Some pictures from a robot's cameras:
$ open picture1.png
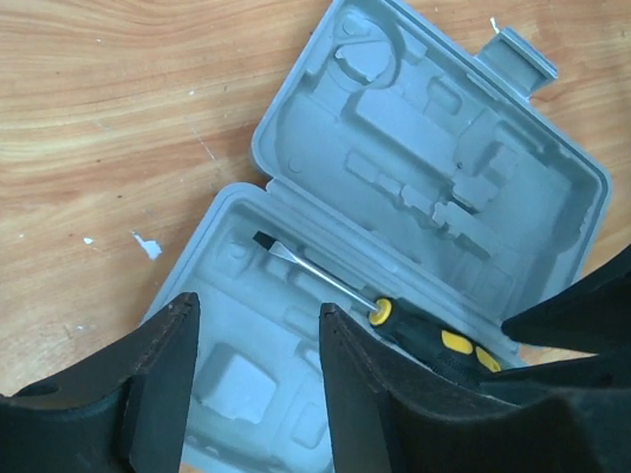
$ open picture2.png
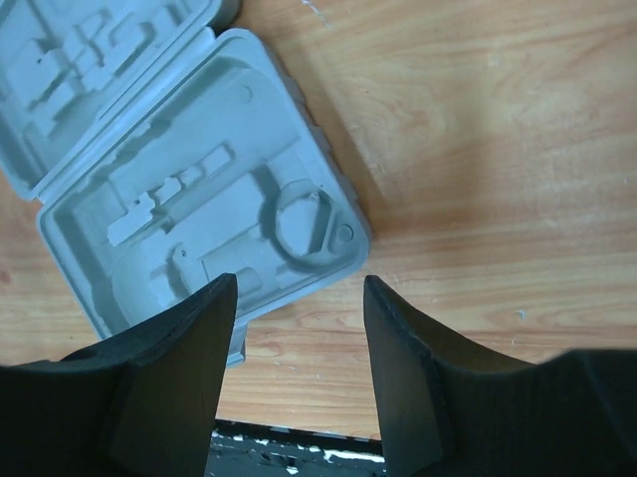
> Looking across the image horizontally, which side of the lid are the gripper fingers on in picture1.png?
left
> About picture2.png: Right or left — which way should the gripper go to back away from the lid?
right
